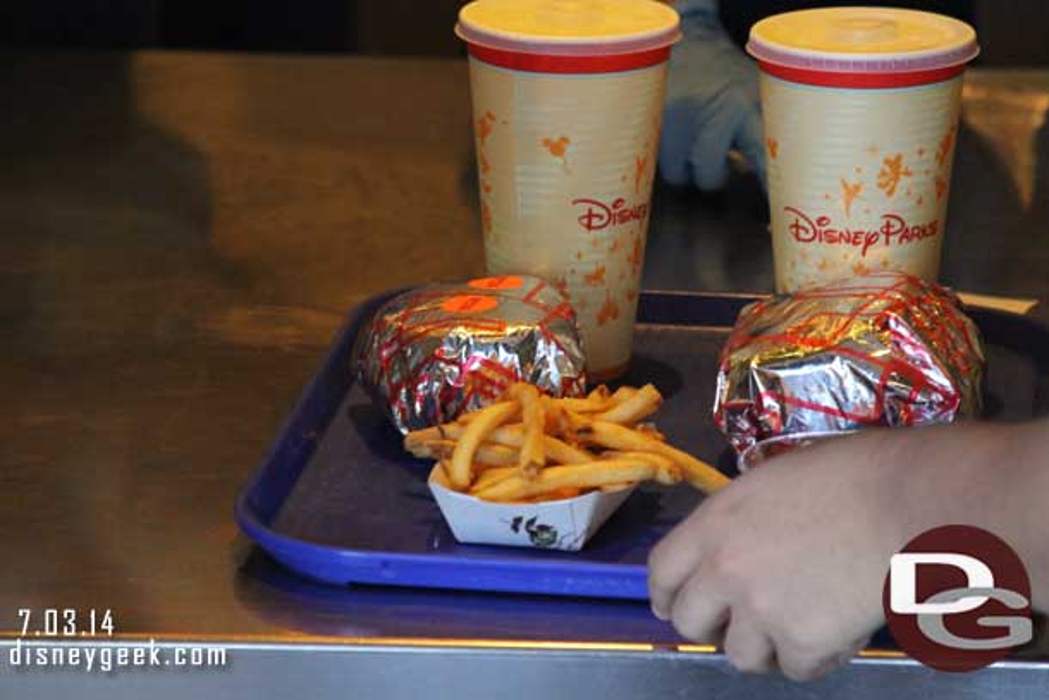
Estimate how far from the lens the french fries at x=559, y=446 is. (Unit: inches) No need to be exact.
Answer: 41 in
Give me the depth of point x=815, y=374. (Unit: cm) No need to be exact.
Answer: 109 cm
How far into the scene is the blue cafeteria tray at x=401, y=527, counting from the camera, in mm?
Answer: 1091 mm
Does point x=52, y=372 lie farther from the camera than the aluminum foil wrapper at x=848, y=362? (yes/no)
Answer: Yes
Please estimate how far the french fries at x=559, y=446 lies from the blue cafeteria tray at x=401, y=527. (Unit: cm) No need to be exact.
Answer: 9 cm
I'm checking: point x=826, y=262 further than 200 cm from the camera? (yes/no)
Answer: No
